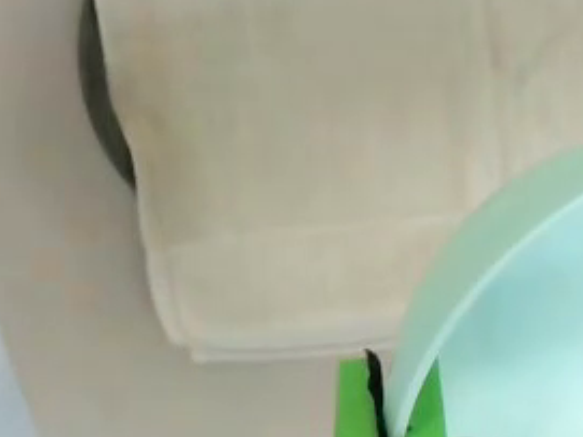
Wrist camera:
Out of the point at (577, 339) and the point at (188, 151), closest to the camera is the point at (577, 339).
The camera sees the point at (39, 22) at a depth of 0.383 m.
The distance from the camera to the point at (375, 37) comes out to 0.403 m.
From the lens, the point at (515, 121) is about 0.425 m away.
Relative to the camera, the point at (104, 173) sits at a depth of 0.415 m.
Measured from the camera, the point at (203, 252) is 0.433 m away.
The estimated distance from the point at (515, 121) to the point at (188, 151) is 0.182 m.
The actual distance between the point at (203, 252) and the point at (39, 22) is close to 0.153 m.
